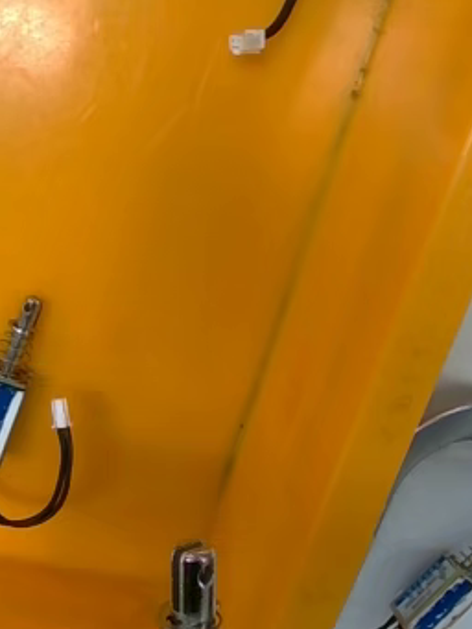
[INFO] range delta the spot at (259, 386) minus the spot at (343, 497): 6.0 centimeters
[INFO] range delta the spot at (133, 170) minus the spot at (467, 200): 5.2 centimeters
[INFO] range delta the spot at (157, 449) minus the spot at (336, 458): 6.4 centimeters
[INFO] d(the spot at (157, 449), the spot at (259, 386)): 3.9 centimeters
